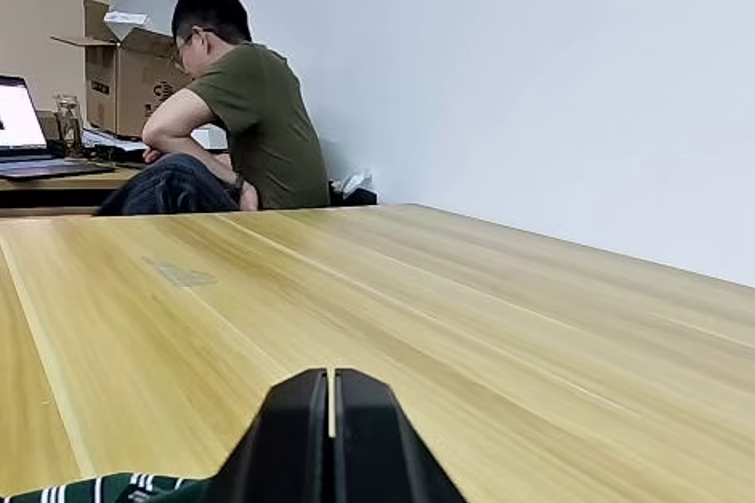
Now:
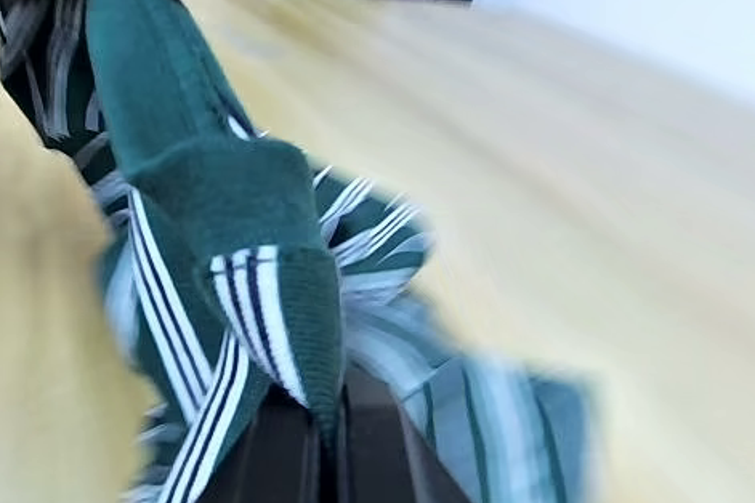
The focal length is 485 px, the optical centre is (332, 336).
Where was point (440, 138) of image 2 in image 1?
[365, 347]
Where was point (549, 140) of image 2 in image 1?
[463, 333]
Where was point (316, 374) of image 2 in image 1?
moved
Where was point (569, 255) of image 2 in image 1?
[506, 465]
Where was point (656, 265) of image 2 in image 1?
[588, 461]
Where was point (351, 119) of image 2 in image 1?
[281, 340]
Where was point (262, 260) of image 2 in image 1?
out of view
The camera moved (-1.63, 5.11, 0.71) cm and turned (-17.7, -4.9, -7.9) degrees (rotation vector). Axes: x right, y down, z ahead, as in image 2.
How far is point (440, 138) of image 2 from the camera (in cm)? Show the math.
Match in image 1: (365, 347)
Lens distortion: small
With the camera's turn undone = (365, 347) rotated by (17.7, 4.9, 7.9) degrees = (418, 201)
Disparity in y = 201 - 138 = 63 px
Pixels from centre = 201 - 336 = -135 px
Depth = (focal length × move down - pixels from centre × move ahead) / disparity = (485 × 5.11 - (-135) × 0.71) / 63 = (2478.35 - (-95.85)) / 63 = 2574.2 / 63 = 40.9 cm
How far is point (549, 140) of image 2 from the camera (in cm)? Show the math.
Match in image 1: (463, 333)
Lens distortion: small
With the camera's turn undone = (463, 333) rotated by (17.7, 4.9, 7.9) degrees = (526, 199)
Disparity in y = 199 - 140 = 59 px
Pixels from centre = 199 - 336 = -137 px
Depth = (focal length × move down - pixels from centre × move ahead) / disparity = (485 × 5.11 - (-137) × 0.71) / 59 = (2478.35 - (-97.27)) / 59 = 2575.62 / 59 = 43.7 cm
